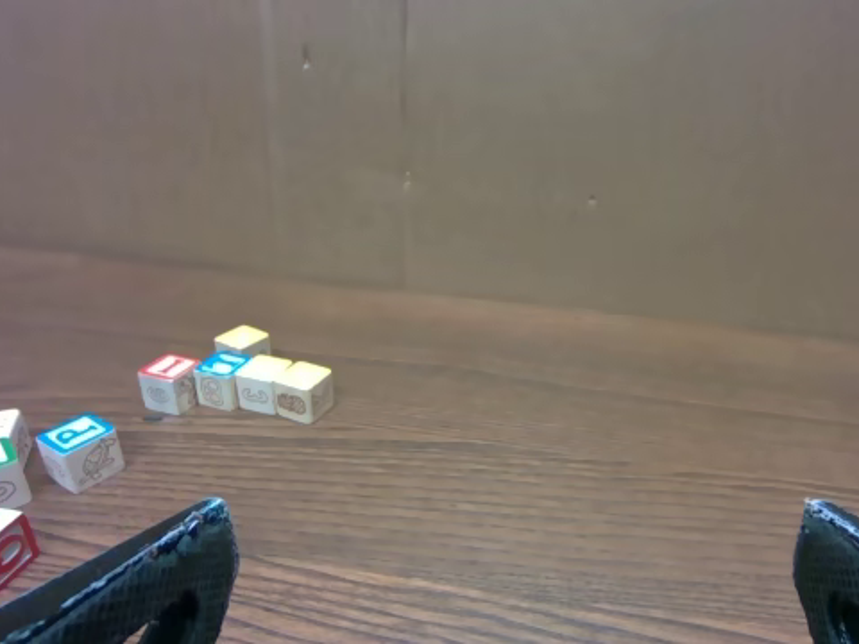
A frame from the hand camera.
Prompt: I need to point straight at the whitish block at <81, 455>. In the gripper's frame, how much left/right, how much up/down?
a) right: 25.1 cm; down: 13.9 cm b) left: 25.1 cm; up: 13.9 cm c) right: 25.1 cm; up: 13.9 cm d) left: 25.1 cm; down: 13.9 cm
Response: d

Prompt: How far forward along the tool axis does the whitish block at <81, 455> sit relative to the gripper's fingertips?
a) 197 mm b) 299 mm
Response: a

